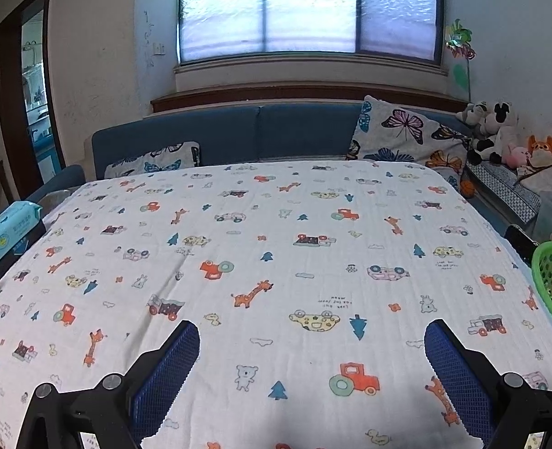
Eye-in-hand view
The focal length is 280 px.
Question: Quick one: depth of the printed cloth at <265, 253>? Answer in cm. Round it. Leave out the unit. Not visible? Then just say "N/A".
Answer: 37

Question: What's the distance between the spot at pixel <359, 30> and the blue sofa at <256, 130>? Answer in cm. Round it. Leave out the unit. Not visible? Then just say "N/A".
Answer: 124

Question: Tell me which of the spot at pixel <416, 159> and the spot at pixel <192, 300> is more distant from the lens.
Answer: spot at pixel <416, 159>

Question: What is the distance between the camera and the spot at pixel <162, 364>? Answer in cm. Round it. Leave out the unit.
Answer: 8

